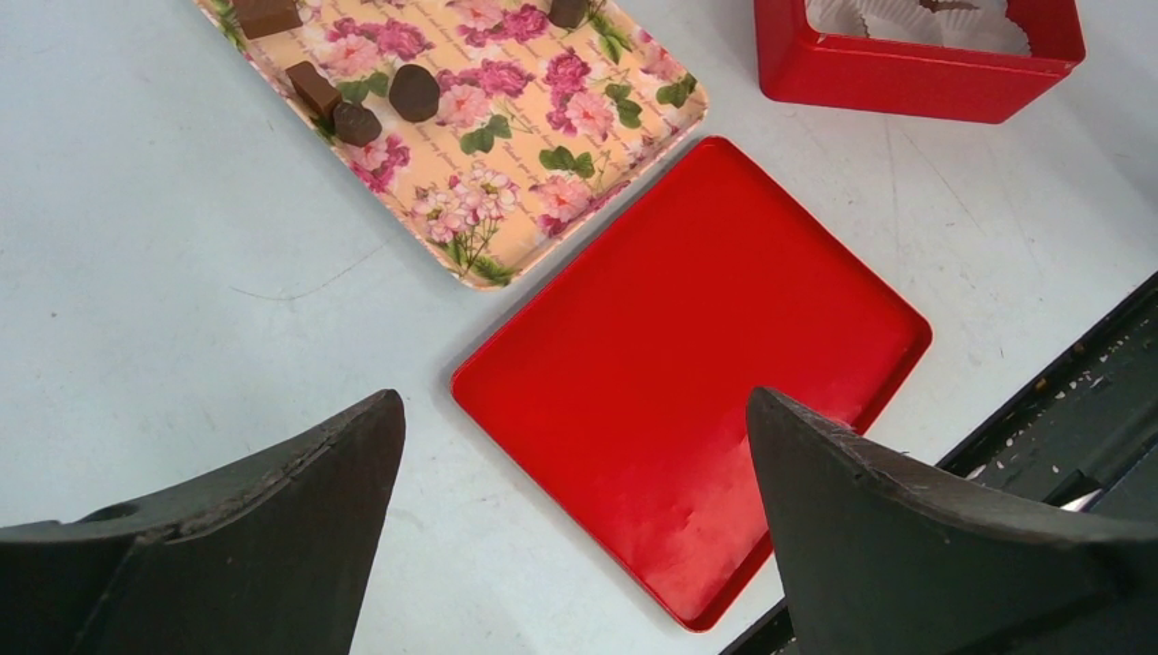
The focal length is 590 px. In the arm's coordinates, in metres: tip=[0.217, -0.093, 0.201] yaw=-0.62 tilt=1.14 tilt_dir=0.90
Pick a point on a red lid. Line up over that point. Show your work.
Red lid: at (713, 303)
Where the gripper would land: (540, 446)
Error right in the image ≈ 0.108 m
Error up in the image ≈ 0.091 m
Image right, in the arm's axes = (cos(yaw), sin(yaw)) = (cos(-0.62), sin(-0.62)) = (0.814, -0.581)
Image up, in the arm's axes = (-sin(yaw), cos(yaw)) = (0.581, 0.814)
Move = error right × image right + error up × image up = 0.108 × (0.814, -0.581) + 0.091 × (0.581, 0.814) = (0.141, 0.011) m
Target = tip + move = (0.217, -0.093) + (0.141, 0.011) = (0.358, -0.082) m
Distance to move = √(0.141² + 0.011²) = 0.141 m
Lined up before the move (within 0.02 m)? 0.141 ≥ 0.02, so no
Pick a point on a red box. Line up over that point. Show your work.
Red box: at (822, 68)
Where the gripper would land: (540, 446)
Error right in the image ≈ 0.180 m
Error up in the image ≈ 0.244 m
Image right, in the arm's axes = (cos(yaw), sin(yaw)) = (cos(-0.62), sin(-0.62)) = (0.814, -0.581)
Image up, in the arm's axes = (-sin(yaw), cos(yaw)) = (0.581, 0.814)
Move = error right × image right + error up × image up = 0.180 × (0.814, -0.581) + 0.244 × (0.581, 0.814) = (0.288, 0.094) m
Target = tip + move = (0.217, -0.093) + (0.288, 0.094) = (0.505, 0.001) m
Distance to move = √(0.288² + 0.094²) = 0.303 m
Lined up before the move (within 0.02 m)? 0.303 ≥ 0.02, so no
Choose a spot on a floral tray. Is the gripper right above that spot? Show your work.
Floral tray: at (572, 103)
Where the gripper would land: (540, 446)
Error right in the image ≈ 0.018 m
Error up in the image ≈ 0.228 m
Image right, in the arm's axes = (cos(yaw), sin(yaw)) = (cos(-0.62), sin(-0.62)) = (0.814, -0.581)
Image up, in the arm's axes = (-sin(yaw), cos(yaw)) = (0.581, 0.814)
Move = error right × image right + error up × image up = 0.018 × (0.814, -0.581) + 0.228 × (0.581, 0.814) = (0.147, 0.175) m
Target = tip + move = (0.217, -0.093) + (0.147, 0.175) = (0.364, 0.082) m
Distance to move = √(0.147² + 0.175²) = 0.229 m
Lined up (within 0.02 m)? 0.229 ≥ 0.02, so no
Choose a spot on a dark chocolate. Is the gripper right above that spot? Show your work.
Dark chocolate: at (415, 92)
Where the gripper would land: (540, 446)
Error right in the image ≈ -0.083 m
Error up in the image ≈ 0.214 m
Image right, in the arm's axes = (cos(yaw), sin(yaw)) = (cos(-0.62), sin(-0.62)) = (0.814, -0.581)
Image up, in the arm's axes = (-sin(yaw), cos(yaw)) = (0.581, 0.814)
Move = error right × image right + error up × image up = -0.083 × (0.814, -0.581) + 0.214 × (0.581, 0.814) = (0.057, 0.222) m
Target = tip + move = (0.217, -0.093) + (0.057, 0.222) = (0.274, 0.129) m
Distance to move = √(0.057² + 0.222²) = 0.229 m
Lined up (within 0.02 m)? 0.229 ≥ 0.02, so no
